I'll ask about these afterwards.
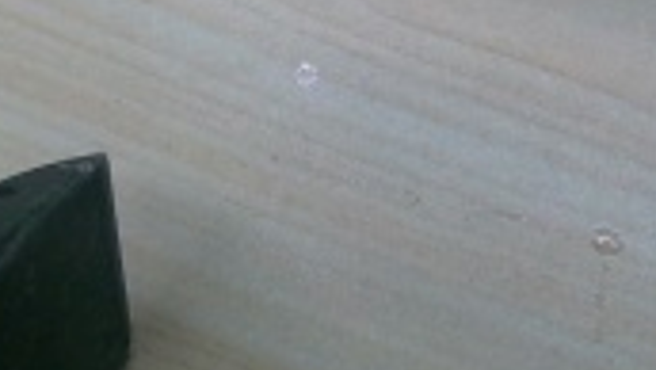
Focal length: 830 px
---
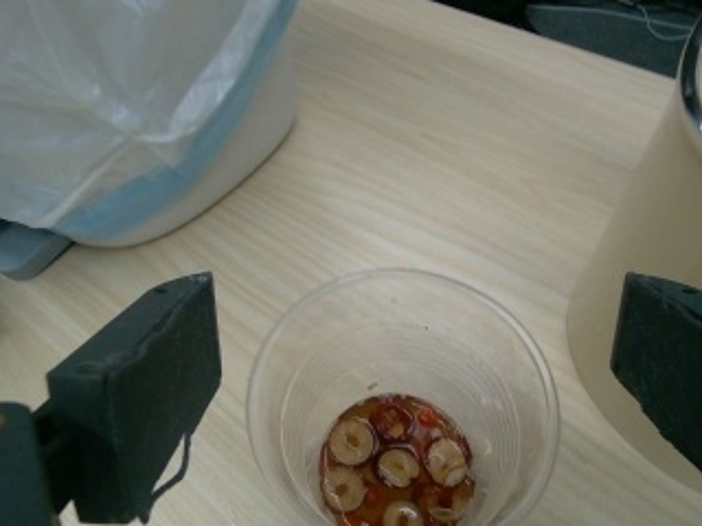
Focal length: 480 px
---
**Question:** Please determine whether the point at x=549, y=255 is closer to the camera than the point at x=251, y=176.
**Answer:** Yes

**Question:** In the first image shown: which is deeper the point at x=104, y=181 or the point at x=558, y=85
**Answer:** The point at x=558, y=85

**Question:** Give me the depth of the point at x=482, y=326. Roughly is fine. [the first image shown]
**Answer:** ~96 mm

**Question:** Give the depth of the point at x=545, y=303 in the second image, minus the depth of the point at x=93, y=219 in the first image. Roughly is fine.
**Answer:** 148 mm

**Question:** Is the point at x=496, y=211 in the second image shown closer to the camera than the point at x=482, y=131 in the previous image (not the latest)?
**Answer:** No

